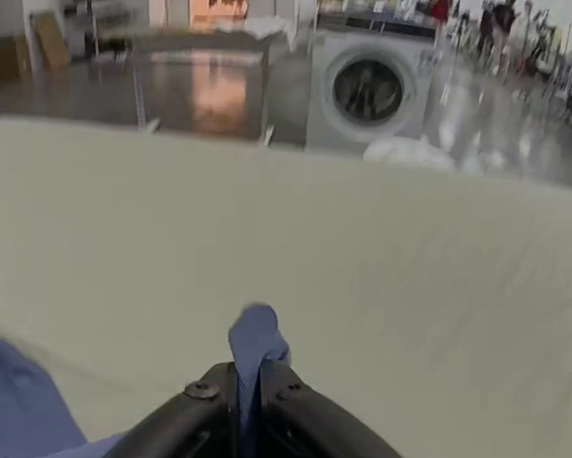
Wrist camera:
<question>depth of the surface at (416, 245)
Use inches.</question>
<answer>About 21.6 in</answer>
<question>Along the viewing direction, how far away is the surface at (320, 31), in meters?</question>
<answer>About 1.595 m</answer>
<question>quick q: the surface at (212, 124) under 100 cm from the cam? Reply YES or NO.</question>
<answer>NO</answer>
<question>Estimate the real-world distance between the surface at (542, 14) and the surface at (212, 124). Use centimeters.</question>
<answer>About 728.2 cm</answer>
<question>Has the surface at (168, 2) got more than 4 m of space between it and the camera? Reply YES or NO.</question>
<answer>YES</answer>
